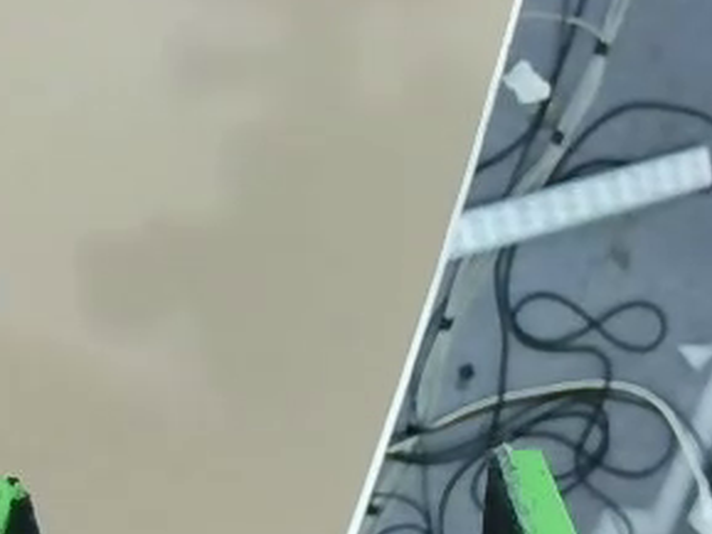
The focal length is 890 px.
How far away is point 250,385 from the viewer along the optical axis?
1.141ft

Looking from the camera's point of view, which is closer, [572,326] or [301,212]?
[301,212]

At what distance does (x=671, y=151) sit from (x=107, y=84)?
49.15 inches

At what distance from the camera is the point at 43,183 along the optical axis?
1.006 feet

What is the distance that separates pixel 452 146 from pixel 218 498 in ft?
0.56

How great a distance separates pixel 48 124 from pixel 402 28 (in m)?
0.13

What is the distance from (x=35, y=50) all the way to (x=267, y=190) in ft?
0.32

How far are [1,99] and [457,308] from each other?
112.9 cm

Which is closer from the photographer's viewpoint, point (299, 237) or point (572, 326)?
point (299, 237)

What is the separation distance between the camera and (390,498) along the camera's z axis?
142.3cm

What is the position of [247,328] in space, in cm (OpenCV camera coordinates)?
(-4.1, 2.4, 34.0)

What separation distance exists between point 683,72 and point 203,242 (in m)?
1.22

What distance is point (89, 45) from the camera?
0.30 metres

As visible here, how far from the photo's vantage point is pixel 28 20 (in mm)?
289

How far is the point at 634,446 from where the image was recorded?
1.54 m

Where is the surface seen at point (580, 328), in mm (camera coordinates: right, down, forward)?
(371, 99, 1442)

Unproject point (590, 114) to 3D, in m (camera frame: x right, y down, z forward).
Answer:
(0.365, -0.235, 1.342)

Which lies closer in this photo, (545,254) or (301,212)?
(301,212)

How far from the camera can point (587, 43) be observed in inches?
51.49

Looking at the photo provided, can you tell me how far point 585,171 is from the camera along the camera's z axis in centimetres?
136.5

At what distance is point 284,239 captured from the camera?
1.091ft
